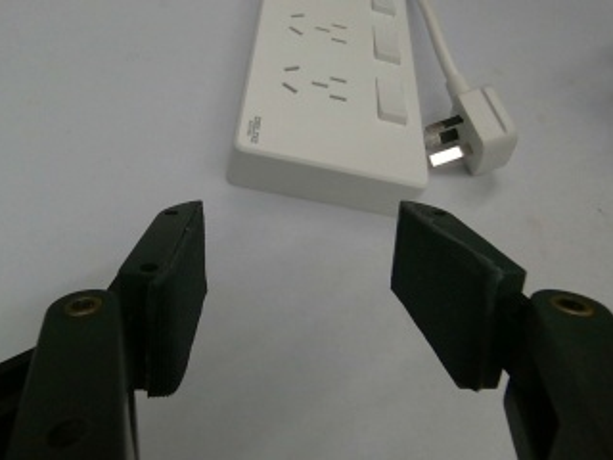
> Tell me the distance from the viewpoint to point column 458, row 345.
Estimated at 3.4 inches.
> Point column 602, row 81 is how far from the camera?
Roughly 12.3 inches from the viewpoint.
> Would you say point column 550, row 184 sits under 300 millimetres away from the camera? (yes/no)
yes
